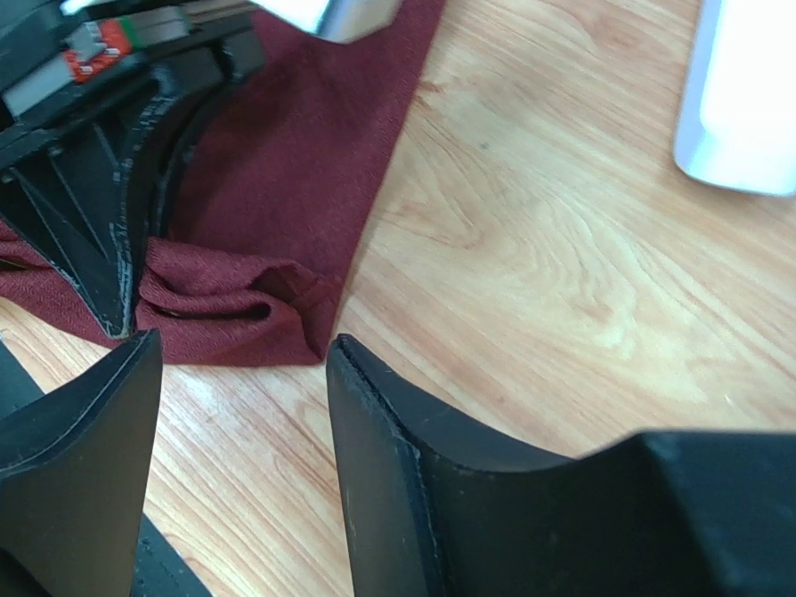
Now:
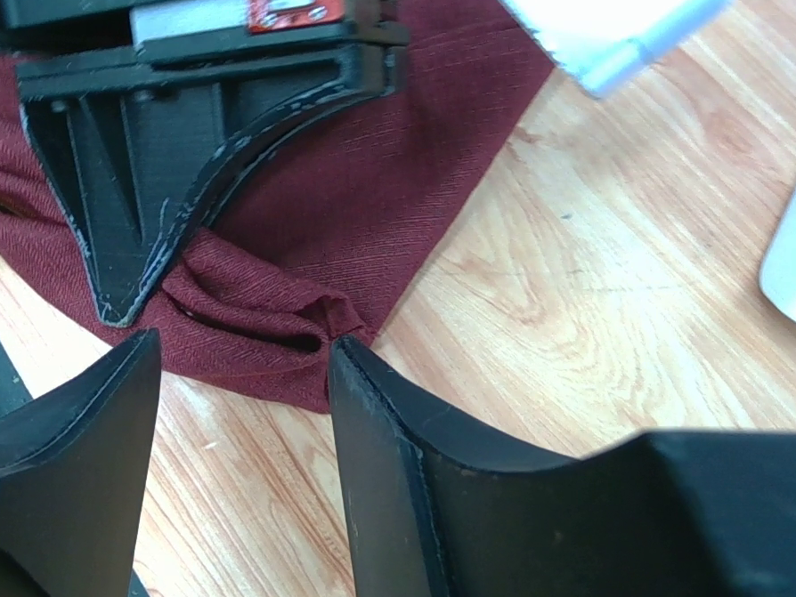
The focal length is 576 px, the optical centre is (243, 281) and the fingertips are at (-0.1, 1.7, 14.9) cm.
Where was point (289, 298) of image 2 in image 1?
[239, 276]
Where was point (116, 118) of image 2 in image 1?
[51, 173]
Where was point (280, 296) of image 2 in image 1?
[232, 276]
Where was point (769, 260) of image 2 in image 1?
[679, 135]
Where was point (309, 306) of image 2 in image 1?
[259, 279]
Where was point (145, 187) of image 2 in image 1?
[93, 219]
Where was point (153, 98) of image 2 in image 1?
[65, 149]
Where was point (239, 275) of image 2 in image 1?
[194, 268]
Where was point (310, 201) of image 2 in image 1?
[262, 186]
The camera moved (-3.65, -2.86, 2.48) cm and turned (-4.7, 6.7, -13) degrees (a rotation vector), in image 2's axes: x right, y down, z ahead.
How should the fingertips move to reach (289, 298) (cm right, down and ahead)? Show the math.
Match in image 1: (239, 276)
Lens distortion: small
Corrected for the turn = (239, 276) rotated by (4.7, -6.7, 13) degrees = (178, 220)
Shift in x = 178 - 289 = -111 px
Pixels from centre = 178 - 243 = -65 px
Depth = (focal length * move right - pixels from centre * move ahead) / shift = (576 * (-3.65) - (-65) * 2.48) / (-111) = (-2102.4 - (-161.2)) / (-111) = -1941.2 / (-111) = 17.5 cm
Right of the camera = (x - centre x) * depth / focal length = (289 - 243) * 17.5 / 576 = 1.4 cm
Down from the camera = (y - centre y) * depth / focal length = (298 - 281) * 17.5 / 576 = 0.5 cm
Offset = (right, down, depth) - fingertips = (1.4, 0.5, 17.5) - (-0.1, 1.7, 14.9) = (1.5, -1.2, 2.6) cm
Would closing now pinch that exact spot? no
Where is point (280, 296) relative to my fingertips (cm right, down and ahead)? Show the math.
Match in image 1: (232, 276)
Lens distortion: small
Corrected for the turn = (232, 276) rotated by (4.7, -6.7, 13) degrees = (171, 219)
Shift in x = 171 - 280 = -109 px
Pixels from centre = 171 - 243 = -72 px
Depth = (focal length * move right - pixels from centre * move ahead) / shift = (576 * (-3.65) - (-72) * 2.48) / (-109) = (-2102.4 - (-178.56)) / (-109) = -1923.84 / (-109) = 17.6 cm
Right of the camera = (x - centre x) * depth / focal length = (280 - 243) * 17.6 / 576 = 1.1 cm
Down from the camera = (y - centre y) * depth / focal length = (296 - 281) * 17.6 / 576 = 0.5 cm
Offset = (right, down, depth) - fingertips = (1.1, 0.5, 17.6) - (-0.1, 1.7, 14.9) = (1.2, -1.2, 2.7) cm
Would closing now pinch that exact spot? no
